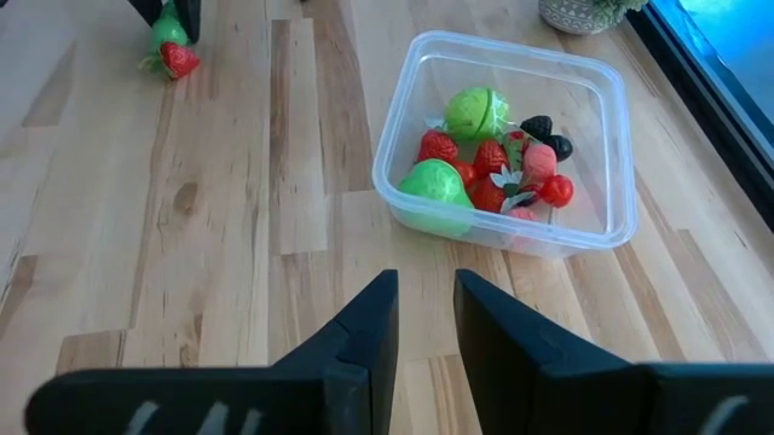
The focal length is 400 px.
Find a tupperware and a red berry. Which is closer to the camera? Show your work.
Tupperware: at (455, 65), depth ≈ 34.8 cm
Red berry: at (490, 161), depth ≈ 30.6 cm
Depths: 30.6 < 34.8
Closer: red berry
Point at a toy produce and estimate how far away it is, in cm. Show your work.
Position in the image: (477, 109)
Endpoints: (445, 114), (508, 114)
Size in pixels = 508 - 445 = 63 px
True size ≈ 5.1 cm
Distance = focal length × true size / size in pixels = 400 × 5.1 / 63 = 32.4 cm
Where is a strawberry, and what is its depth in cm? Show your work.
Position in the image: (182, 61)
Endpoints: (164, 64), (190, 51)
Size in pixels = √((190 - 164)² + (64 - 51)²) = 29 px
True size ≈ 2.5 cm
Distance = focal length × true size / size in pixels = 400 × 2.5 / 29 = 34.5 cm
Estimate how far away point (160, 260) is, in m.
0.277
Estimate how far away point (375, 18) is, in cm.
41.8
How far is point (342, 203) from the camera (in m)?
0.309
